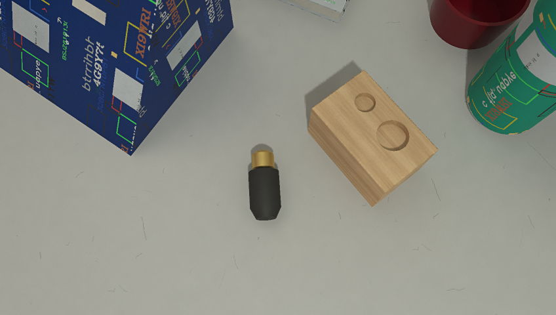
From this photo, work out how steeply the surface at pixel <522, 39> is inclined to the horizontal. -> 90°
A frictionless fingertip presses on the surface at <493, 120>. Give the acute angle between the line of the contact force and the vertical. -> 90°
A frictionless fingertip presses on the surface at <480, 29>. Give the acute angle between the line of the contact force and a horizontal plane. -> 5°
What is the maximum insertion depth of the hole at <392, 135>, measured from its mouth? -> 0.7 centimetres
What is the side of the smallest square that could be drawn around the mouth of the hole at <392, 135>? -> 2.0 centimetres
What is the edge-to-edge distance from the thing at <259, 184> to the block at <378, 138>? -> 3.1 centimetres
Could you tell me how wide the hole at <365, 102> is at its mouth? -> 1.3 centimetres
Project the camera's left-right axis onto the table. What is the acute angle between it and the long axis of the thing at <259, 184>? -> 86°
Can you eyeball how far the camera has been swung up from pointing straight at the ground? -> 18°
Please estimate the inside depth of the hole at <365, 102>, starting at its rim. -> 0.5 centimetres
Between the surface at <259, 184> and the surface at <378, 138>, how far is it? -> 8.0 centimetres
